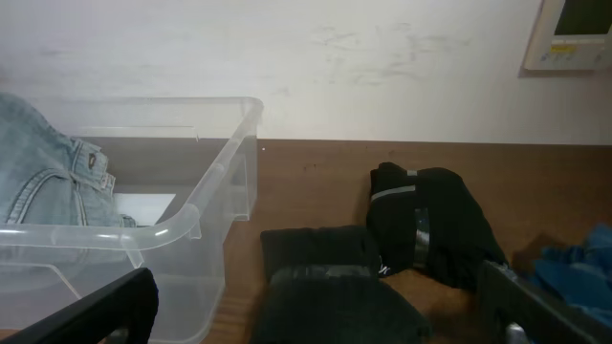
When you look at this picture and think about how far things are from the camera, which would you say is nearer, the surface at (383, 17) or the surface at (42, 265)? The surface at (42, 265).
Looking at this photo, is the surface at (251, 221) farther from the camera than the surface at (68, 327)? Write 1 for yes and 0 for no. 1
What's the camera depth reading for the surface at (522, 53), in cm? Approx. 51.7 centimeters.
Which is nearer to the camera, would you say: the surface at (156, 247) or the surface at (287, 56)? The surface at (156, 247).
